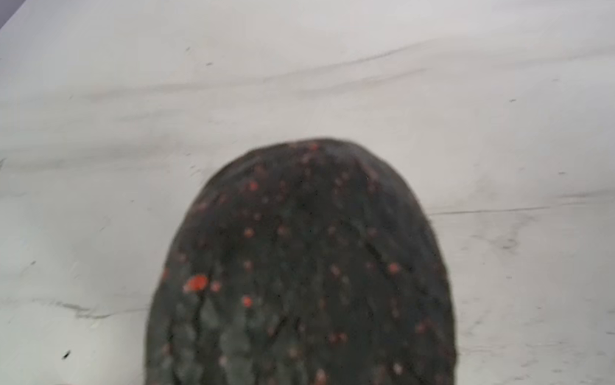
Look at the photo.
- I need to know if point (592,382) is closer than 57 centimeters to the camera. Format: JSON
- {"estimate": true}
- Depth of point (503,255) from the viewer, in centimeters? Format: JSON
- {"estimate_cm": 27.4}
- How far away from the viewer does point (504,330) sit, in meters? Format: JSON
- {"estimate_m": 0.256}
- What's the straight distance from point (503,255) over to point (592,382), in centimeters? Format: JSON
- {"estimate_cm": 7.0}
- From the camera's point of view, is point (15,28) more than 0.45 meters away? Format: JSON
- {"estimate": true}
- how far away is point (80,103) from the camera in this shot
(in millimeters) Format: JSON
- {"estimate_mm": 465}
